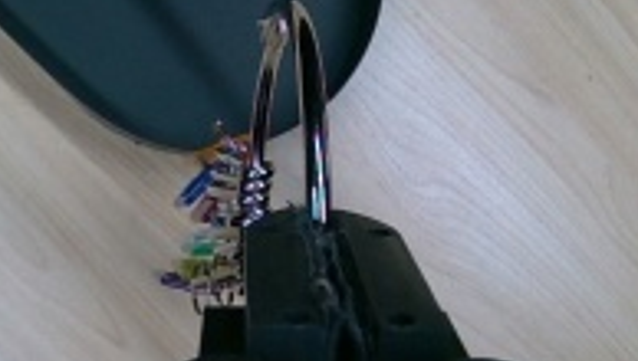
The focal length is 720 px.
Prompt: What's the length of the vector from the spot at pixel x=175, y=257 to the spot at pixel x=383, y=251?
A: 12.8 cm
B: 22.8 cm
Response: B: 22.8 cm

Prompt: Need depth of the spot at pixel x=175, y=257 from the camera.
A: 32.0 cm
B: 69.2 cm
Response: A: 32.0 cm

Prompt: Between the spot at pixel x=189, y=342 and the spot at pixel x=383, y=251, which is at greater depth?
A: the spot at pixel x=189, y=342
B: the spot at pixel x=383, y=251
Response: A: the spot at pixel x=189, y=342

